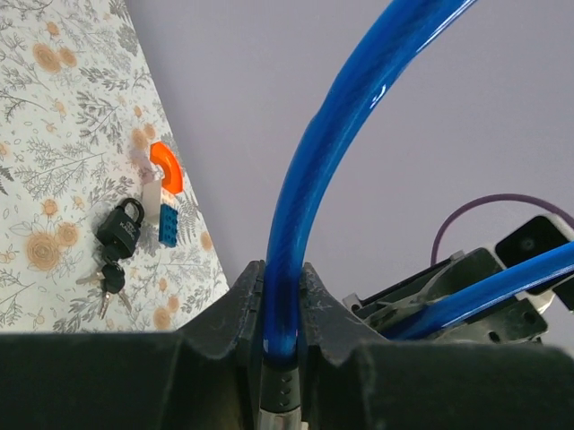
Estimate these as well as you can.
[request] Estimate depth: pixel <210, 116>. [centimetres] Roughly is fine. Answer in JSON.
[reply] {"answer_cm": 77}
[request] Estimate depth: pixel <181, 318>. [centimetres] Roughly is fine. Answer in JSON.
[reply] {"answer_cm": 65}
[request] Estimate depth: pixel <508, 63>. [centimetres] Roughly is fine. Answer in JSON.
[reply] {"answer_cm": 62}
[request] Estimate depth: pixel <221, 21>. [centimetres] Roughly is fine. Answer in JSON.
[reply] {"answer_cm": 72}
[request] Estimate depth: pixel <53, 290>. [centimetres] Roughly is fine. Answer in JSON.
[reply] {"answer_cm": 44}
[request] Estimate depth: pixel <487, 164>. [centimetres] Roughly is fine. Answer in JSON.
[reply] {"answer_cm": 67}
